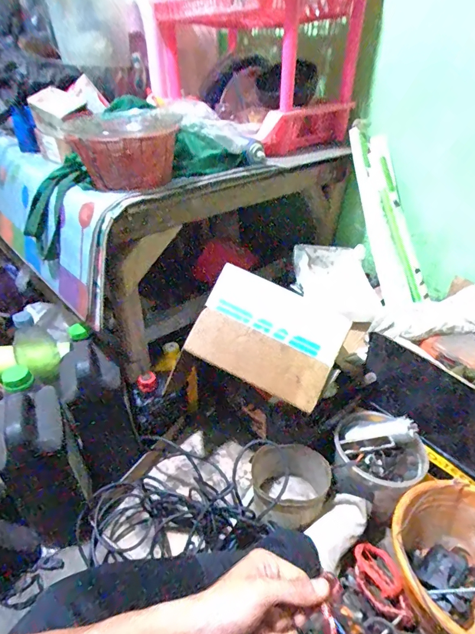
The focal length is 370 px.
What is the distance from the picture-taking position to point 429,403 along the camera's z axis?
73.1cm

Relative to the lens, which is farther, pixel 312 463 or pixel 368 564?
pixel 312 463

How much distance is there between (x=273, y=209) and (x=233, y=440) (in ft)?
1.915

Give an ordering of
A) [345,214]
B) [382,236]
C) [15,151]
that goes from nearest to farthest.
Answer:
1. [382,236]
2. [345,214]
3. [15,151]

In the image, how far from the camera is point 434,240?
917 millimetres

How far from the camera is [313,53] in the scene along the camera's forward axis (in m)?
0.967

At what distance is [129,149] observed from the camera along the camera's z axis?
0.596 m

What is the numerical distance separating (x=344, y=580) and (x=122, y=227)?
76.2 cm

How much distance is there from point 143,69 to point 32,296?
0.815 meters

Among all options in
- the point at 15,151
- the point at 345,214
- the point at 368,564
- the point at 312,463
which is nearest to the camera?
the point at 368,564

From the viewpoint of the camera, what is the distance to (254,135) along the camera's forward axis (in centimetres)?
76.8

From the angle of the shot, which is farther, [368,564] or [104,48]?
[104,48]

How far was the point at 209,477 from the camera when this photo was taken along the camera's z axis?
0.864 m

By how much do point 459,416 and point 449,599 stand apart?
12.07 inches

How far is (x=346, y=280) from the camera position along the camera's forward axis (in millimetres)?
1033

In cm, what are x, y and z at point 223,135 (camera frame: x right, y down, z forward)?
(-2.8, -36.5, 73.9)

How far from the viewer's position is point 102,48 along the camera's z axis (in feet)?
3.289

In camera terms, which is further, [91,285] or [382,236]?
[382,236]

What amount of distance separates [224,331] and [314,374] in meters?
0.185

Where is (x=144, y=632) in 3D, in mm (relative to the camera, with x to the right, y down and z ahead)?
(-81, 273, 319)

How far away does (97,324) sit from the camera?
77.3 cm

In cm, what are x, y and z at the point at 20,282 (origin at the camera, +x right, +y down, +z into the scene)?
(-73.5, -11.5, 124.4)

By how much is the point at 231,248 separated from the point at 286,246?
0.582 feet
